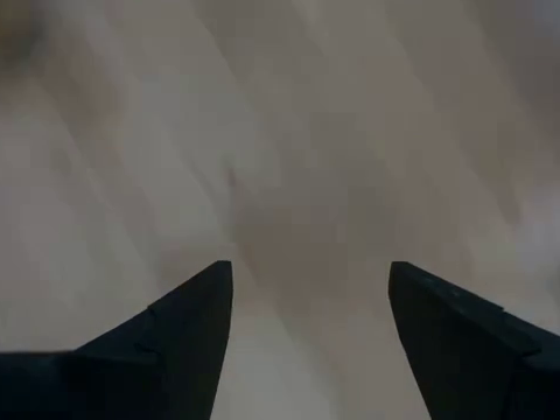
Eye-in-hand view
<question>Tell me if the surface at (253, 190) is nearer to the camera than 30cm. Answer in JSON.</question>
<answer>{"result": true}</answer>
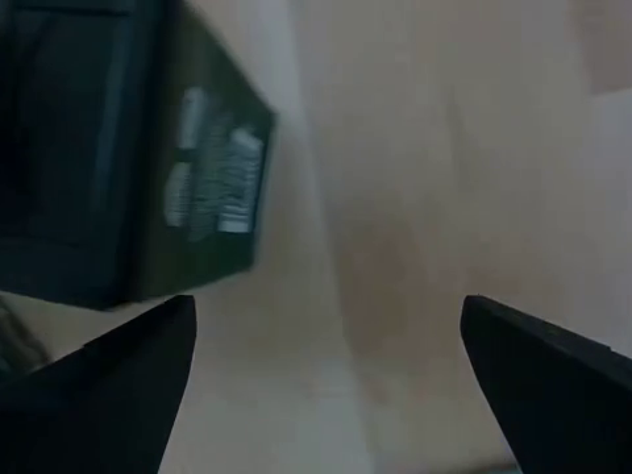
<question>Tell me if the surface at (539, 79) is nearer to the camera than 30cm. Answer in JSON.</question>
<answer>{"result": true}</answer>
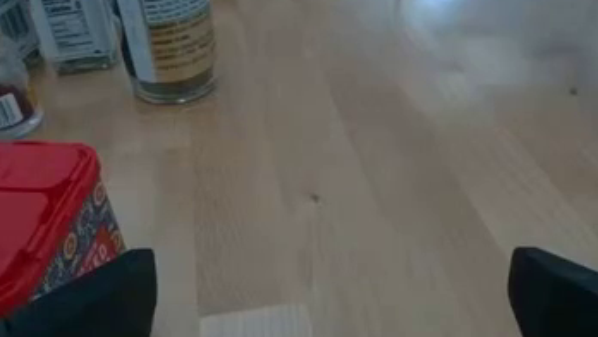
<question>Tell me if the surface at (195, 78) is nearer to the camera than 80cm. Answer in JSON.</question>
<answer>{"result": true}</answer>
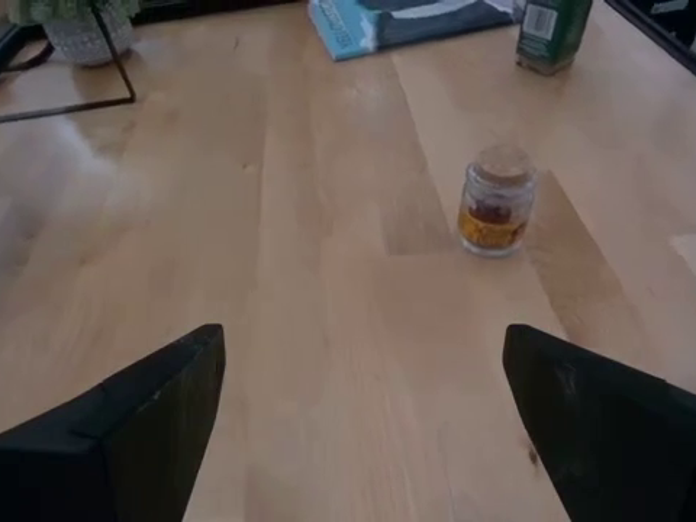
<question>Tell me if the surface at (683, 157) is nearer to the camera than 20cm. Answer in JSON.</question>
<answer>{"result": false}</answer>
